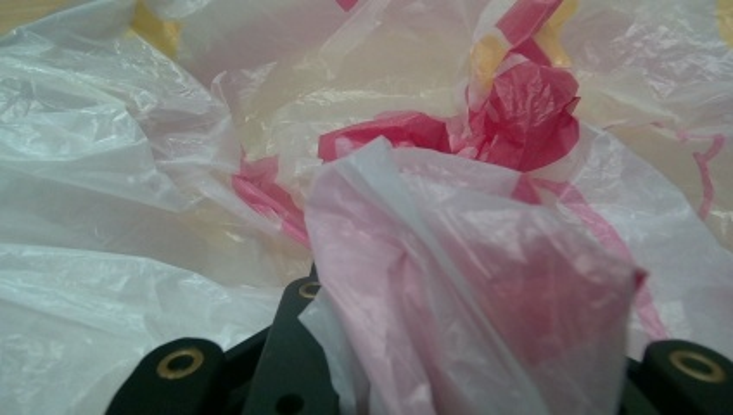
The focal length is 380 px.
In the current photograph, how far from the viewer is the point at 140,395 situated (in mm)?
54
